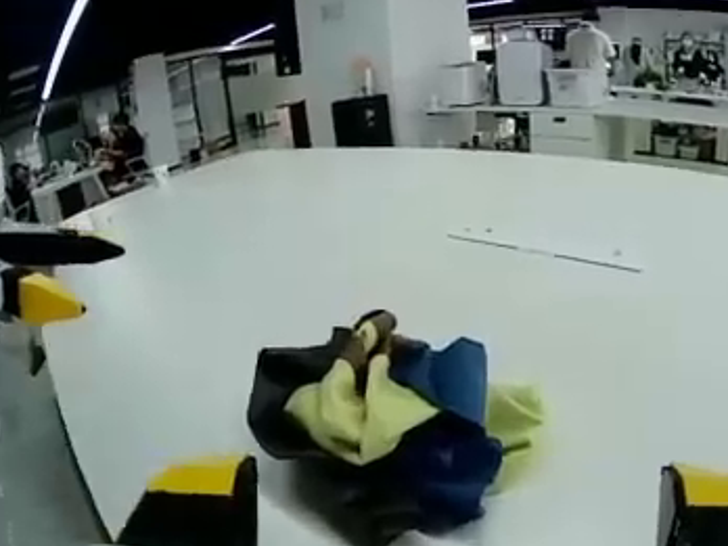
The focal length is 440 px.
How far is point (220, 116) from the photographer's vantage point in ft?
20.587

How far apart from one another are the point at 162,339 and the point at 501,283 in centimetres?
42.3

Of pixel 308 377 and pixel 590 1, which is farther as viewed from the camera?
pixel 590 1

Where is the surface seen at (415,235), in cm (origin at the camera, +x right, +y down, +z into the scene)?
(7.9, -5.8, 67.8)

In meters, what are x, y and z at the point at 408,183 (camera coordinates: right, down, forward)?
(0.098, -0.200, 0.964)

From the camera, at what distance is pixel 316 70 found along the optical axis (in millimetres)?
3252

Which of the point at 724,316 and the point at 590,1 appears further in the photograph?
the point at 590,1

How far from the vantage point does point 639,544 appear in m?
0.178

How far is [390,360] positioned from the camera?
1.000 feet

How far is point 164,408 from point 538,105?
8.178 ft

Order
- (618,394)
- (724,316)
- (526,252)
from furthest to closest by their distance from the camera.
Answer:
(526,252) → (724,316) → (618,394)

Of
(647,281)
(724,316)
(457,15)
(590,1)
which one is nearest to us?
(724,316)

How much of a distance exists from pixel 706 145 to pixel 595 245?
447.1 centimetres

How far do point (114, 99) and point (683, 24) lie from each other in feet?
26.960

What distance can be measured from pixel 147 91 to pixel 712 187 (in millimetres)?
6652

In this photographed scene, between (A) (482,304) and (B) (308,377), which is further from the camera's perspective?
(A) (482,304)

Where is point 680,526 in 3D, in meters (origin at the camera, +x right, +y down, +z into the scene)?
(0.059, 0.052, 0.060)

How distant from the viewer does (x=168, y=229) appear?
992mm

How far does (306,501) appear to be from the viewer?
27.2 centimetres

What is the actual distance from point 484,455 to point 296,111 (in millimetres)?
3787

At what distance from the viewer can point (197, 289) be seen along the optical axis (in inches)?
25.02

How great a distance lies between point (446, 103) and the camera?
2763 mm

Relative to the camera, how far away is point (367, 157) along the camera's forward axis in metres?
1.324
